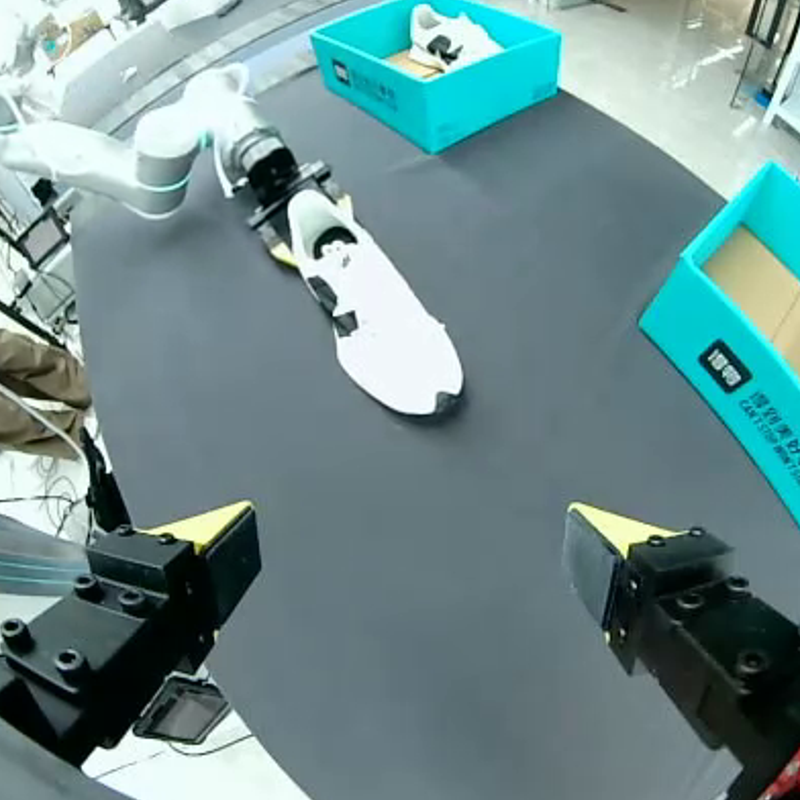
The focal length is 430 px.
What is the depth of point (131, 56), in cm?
126.4
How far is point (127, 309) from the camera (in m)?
0.591
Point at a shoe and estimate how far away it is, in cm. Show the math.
Pixel: (392, 347)
Endpoints: (335, 332), (403, 277)
Span in the image = √((403 − 335)² + (332 − 277)²) = 87 px
Actual span ≈ 9.6 cm
Distance from the camera = focal length × actual span ÷ span in the image = 430 × 9.6 ÷ 87 = 47.4 cm
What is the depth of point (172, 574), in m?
0.065
